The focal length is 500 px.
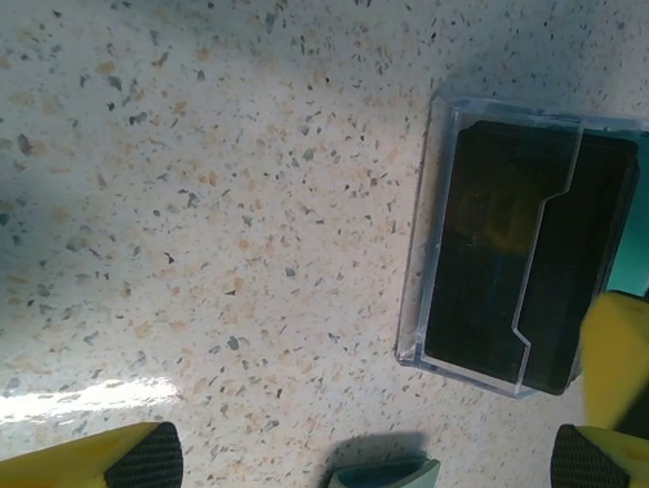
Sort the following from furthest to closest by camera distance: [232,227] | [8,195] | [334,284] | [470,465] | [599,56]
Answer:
[470,465] → [599,56] → [334,284] → [232,227] → [8,195]

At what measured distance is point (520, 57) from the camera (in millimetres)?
197

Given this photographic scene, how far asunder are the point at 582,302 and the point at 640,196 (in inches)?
1.97

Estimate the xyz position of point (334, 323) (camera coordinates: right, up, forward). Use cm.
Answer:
(0.4, -2.7, 17.2)

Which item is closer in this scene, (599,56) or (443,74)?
(443,74)

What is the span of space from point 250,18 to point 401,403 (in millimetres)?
163

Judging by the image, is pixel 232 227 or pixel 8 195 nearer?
pixel 8 195

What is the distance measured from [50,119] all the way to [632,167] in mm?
162

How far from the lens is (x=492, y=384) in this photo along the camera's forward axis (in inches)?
7.39

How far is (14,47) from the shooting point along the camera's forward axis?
0.095 m

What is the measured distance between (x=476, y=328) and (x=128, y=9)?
0.149 meters

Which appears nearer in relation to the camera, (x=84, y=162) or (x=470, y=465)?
(x=84, y=162)

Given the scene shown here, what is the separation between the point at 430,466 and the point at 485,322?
84mm

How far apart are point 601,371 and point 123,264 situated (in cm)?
12.3

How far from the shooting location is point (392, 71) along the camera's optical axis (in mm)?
156

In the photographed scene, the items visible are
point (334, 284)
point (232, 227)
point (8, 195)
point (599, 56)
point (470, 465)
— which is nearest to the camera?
point (8, 195)

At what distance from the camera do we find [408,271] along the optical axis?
0.626 ft

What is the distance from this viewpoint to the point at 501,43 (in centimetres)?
18.6

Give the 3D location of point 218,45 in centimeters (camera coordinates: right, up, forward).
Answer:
(-2.4, 4.5, 11.8)

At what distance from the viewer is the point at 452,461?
26.9 centimetres

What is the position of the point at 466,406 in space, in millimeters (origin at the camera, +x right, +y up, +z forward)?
(76, -86, 259)

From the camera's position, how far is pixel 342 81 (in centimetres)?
14.4

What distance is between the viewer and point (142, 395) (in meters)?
0.132
